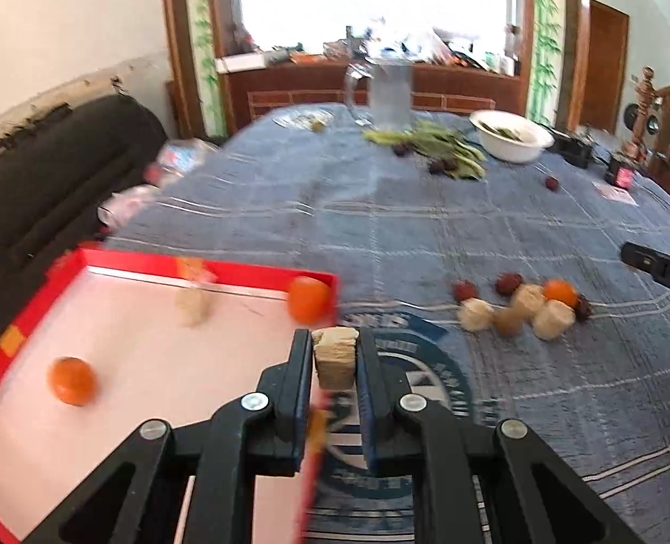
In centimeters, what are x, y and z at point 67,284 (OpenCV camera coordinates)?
(-25.8, 1.5, 24.2)

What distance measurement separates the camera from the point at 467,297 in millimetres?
250

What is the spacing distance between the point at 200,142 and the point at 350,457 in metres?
1.072

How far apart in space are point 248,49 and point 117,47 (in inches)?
24.58

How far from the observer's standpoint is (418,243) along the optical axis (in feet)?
1.041

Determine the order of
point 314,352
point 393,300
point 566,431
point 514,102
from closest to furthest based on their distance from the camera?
point 314,352 → point 566,431 → point 393,300 → point 514,102

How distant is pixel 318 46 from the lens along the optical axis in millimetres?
1165

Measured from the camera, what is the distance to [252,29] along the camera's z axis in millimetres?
1167

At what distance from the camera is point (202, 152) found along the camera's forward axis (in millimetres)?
958

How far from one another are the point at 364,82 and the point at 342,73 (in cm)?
8.8

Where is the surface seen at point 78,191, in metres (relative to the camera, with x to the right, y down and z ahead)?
(-0.800, -0.241, 0.784)

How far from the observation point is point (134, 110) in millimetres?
986

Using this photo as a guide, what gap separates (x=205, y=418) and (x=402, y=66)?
562 mm

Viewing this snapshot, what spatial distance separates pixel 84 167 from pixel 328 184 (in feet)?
3.002

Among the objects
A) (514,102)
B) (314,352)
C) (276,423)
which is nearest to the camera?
(276,423)

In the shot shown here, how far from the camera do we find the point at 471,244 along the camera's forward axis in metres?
0.314

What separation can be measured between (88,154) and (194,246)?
2.946ft

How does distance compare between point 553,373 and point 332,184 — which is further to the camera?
point 332,184

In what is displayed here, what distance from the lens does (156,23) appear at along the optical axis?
3.632ft

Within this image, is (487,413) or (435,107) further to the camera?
(435,107)

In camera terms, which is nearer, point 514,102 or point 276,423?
point 276,423

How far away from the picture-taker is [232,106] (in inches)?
48.46

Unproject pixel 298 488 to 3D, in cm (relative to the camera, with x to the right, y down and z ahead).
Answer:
(-1.9, 11.5, 14.7)
